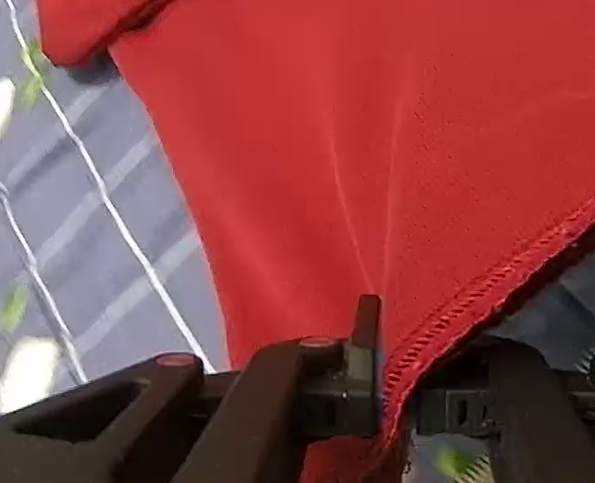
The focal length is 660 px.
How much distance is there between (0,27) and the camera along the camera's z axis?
18.12 inches

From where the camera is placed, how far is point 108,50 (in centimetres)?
37.8

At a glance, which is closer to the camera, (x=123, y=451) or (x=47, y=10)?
(x=123, y=451)

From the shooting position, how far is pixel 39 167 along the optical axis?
387mm

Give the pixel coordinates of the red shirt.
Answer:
[478,6]

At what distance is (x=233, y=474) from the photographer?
7.0 cm

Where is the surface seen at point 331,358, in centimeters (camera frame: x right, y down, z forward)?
(0.5, 2.0, 11.0)

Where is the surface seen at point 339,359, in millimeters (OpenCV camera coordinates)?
(7, 20, 111)

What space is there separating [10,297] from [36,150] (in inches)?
3.66

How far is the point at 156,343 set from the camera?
0.311 meters

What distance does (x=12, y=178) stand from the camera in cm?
39.8

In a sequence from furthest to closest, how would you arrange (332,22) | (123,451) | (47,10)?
(47,10) > (332,22) > (123,451)

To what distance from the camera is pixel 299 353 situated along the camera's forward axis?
104 mm

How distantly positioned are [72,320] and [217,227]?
0.121 meters

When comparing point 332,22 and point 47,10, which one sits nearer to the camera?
point 332,22

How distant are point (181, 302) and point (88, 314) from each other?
65 millimetres

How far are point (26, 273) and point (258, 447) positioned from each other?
33.7 cm

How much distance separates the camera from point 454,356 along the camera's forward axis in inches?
4.20
